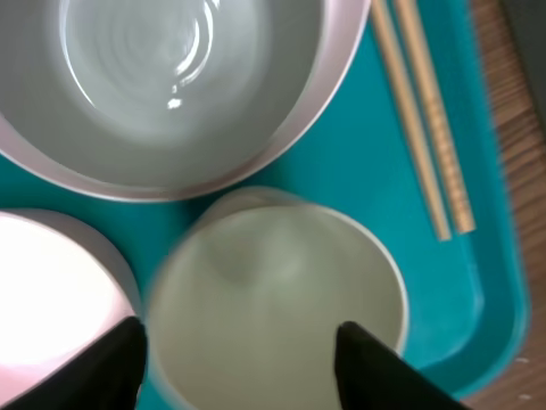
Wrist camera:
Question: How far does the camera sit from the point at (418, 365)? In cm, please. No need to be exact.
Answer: approximately 22 centimetres

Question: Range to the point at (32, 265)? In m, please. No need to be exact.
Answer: approximately 0.17 metres

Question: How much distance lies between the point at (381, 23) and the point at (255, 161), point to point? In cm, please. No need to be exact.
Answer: approximately 9 centimetres

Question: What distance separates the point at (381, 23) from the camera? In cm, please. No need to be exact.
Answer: approximately 17 centimetres

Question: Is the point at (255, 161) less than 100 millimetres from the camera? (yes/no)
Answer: no

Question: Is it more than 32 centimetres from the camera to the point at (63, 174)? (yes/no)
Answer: no

